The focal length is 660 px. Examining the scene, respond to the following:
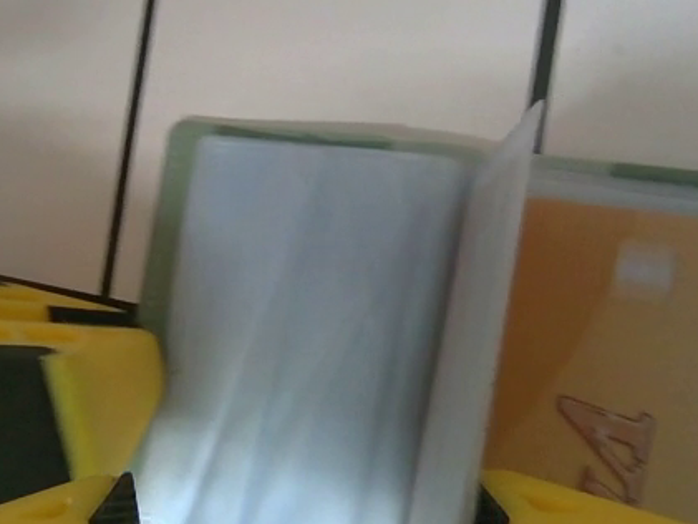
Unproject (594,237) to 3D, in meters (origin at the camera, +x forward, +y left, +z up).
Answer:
(0.126, -0.045, 0.004)

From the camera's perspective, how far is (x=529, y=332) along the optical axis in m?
0.128

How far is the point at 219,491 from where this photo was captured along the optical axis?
0.150 metres

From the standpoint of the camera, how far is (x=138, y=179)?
0.544 feet

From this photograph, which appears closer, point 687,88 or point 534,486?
point 534,486

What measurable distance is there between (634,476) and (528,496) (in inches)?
1.96

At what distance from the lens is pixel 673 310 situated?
12.2 cm

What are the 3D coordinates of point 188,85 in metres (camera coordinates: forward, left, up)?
(0.163, 0.041, 0.045)

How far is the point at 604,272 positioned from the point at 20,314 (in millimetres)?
122

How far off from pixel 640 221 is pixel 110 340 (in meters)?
0.105

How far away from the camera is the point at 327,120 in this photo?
0.495ft

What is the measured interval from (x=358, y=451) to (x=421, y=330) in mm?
29

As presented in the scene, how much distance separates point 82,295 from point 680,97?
14.5cm

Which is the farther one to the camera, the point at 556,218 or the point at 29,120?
the point at 29,120

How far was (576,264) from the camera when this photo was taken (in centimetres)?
12.7

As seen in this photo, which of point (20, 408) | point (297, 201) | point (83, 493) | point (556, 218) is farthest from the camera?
point (297, 201)

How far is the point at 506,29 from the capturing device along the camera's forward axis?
0.460 feet

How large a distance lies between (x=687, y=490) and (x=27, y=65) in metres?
0.189

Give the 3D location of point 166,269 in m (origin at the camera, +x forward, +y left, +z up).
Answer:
(0.161, 0.046, -0.002)

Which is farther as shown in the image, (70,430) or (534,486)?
(70,430)

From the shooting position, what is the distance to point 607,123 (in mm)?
133

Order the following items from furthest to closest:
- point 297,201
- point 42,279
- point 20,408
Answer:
point 42,279, point 297,201, point 20,408

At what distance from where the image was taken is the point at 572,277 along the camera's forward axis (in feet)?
0.416
